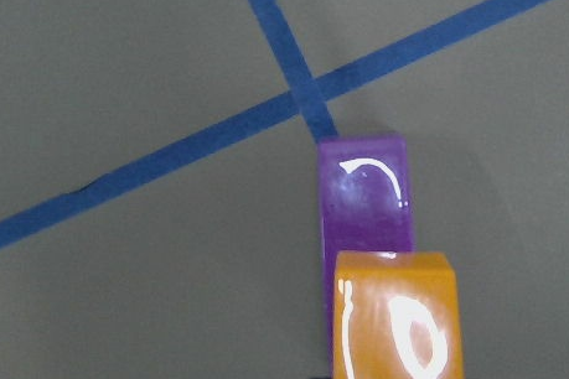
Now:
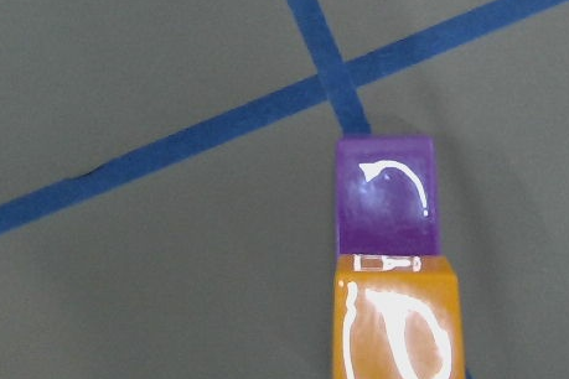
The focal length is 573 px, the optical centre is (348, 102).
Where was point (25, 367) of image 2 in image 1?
[30, 369]
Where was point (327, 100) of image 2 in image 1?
[300, 114]
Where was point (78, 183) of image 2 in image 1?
[73, 198]
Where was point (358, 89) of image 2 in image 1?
[328, 103]
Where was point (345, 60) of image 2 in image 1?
[314, 76]
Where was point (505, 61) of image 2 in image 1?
[459, 72]
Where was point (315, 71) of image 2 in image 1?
[288, 87]
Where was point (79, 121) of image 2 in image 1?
[72, 141]
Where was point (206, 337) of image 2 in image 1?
[197, 333]
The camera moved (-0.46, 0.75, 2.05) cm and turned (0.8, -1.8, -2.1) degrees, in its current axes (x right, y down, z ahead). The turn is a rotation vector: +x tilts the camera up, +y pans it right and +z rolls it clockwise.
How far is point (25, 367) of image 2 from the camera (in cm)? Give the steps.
Match in image 1: (30, 369)
Lens distortion: small
Without the rotation = (30, 369) rotated by (-0.8, 1.8, 2.1) degrees = (42, 363)
Shift in x = 42 - 25 = 17 px
Pixels from centre = 42 - 348 = -306 px
Depth = (focal length · move right - pixels from centre · move ahead) / shift = (573 · (-0.46) - (-306) · 2.05) / 17 = (-263.58 - (-627.3)) / 17 = 363.72 / 17 = 21.4 cm
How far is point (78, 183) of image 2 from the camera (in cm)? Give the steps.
Match in image 1: (73, 198)
Lens distortion: small
Without the rotation = (73, 198) rotated by (-0.8, 1.8, 2.1) degrees = (91, 195)
Shift in x = 91 - 78 = 13 px
Pixels from centre = 91 - 348 = -257 px
Depth = (focal length · move right - pixels from centre · move ahead) / shift = (573 · (-0.46) - (-257) · 2.05) / 13 = (-263.58 - (-526.85)) / 13 = 263.27 / 13 = 20.3 cm
